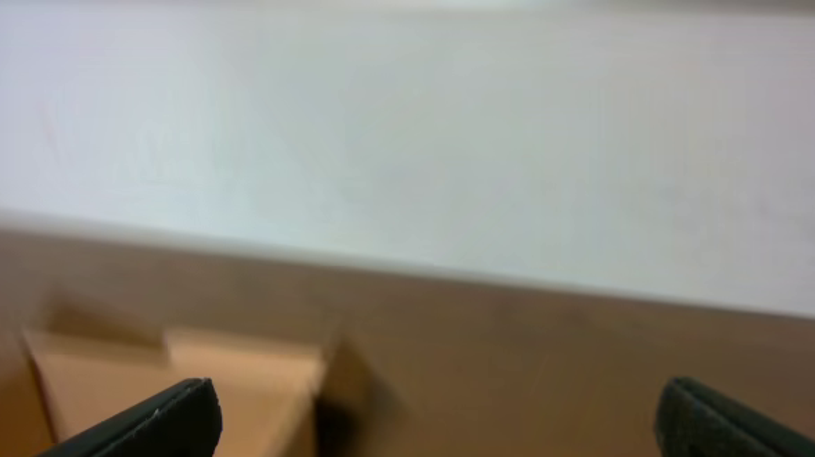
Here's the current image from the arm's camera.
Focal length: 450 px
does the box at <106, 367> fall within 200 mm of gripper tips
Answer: no
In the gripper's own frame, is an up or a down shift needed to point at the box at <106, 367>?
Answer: down
